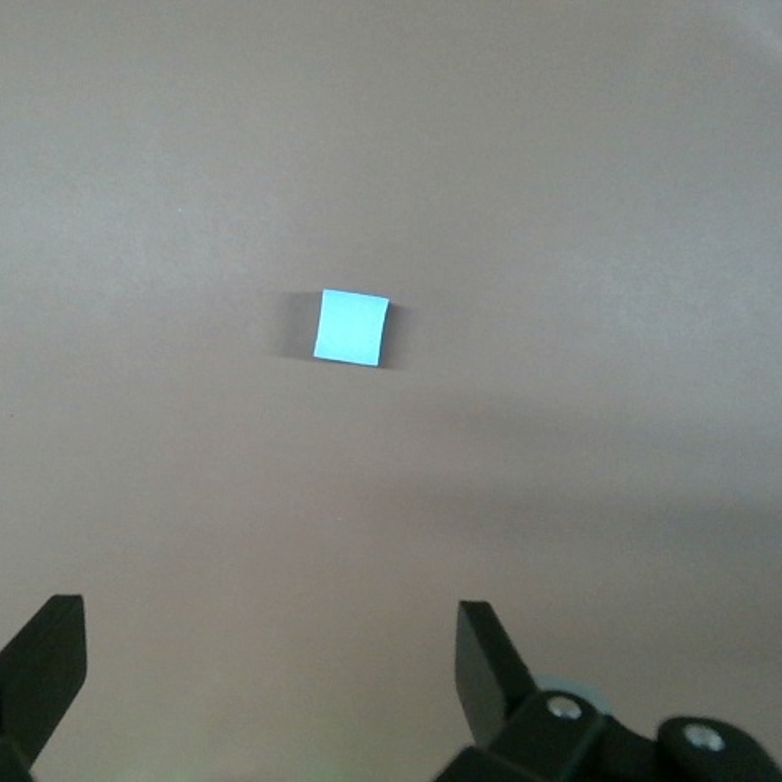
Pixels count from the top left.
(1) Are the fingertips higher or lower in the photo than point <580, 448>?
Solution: lower
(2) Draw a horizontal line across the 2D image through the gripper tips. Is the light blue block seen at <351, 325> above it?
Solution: yes
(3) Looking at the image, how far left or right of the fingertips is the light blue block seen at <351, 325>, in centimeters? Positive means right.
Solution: 4.5
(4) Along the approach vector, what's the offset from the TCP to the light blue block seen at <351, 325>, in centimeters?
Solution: 41.6
